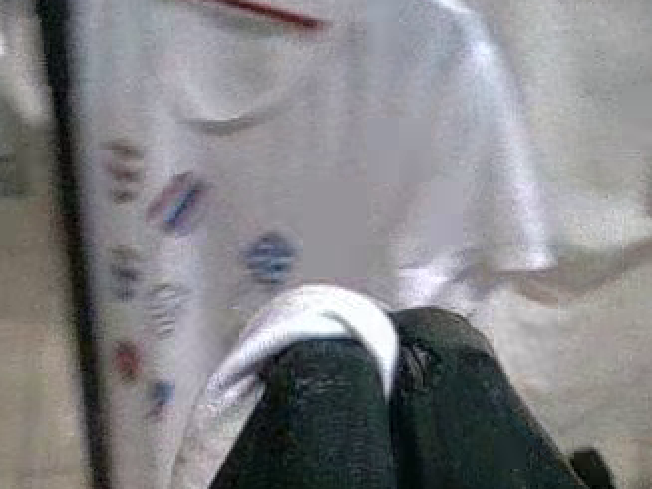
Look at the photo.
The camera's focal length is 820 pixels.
Say which is nearer to the lens: the point at (168, 214) or the point at (433, 134).
Answer:
The point at (433, 134)
Ranking the point at (106, 442) and the point at (78, 260) by distance from the camera, which comes out farther?
Answer:
The point at (106, 442)
Give me the depth of the white cloth seen at (304, 320). Measure in cm.
Answer:
Approximately 8.6 cm
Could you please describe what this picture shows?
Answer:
A blurry close view shows dark gripper fingers at a fold of white fabric with small colourful markings, lying on a pale surface.
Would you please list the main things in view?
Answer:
White marked fabric, dark gripper fingers, pale surface, dark strip, thin red strip
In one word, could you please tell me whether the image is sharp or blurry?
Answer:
Blurry
